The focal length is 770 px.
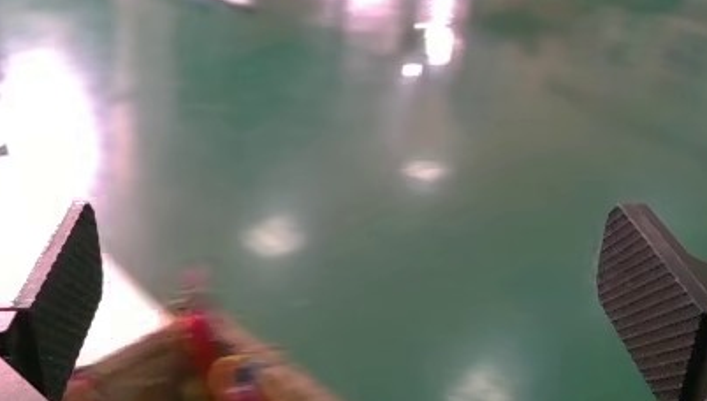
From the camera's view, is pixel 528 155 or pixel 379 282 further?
pixel 528 155

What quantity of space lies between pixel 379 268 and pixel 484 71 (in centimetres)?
128.6

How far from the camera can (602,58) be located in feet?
10.20

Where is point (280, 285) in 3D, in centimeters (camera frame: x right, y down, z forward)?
(-18.2, 20.8, 188.2)

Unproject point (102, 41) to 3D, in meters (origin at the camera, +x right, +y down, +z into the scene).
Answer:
(-1.024, -0.650, 3.043)

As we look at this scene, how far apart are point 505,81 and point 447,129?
46.5 cm

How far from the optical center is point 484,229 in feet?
6.98

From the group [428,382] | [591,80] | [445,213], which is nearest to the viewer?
[428,382]

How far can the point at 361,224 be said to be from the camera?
2.11m

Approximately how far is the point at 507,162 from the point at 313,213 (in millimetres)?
671

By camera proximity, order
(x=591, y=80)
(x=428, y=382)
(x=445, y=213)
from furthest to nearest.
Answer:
(x=591, y=80)
(x=445, y=213)
(x=428, y=382)

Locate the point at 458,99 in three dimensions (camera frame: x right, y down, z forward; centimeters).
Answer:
(36.6, -36.2, 276.0)

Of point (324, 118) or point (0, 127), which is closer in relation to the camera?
point (0, 127)

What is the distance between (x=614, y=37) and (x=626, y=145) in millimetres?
929

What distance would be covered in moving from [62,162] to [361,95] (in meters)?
1.06

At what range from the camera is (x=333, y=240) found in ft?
6.71

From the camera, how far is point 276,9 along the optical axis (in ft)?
11.23

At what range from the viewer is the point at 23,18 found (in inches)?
124.81

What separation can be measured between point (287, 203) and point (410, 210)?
34.8cm

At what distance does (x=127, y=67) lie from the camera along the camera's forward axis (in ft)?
9.34

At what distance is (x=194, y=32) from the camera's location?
3153mm

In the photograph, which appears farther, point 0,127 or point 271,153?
point 271,153

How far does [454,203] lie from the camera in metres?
2.23
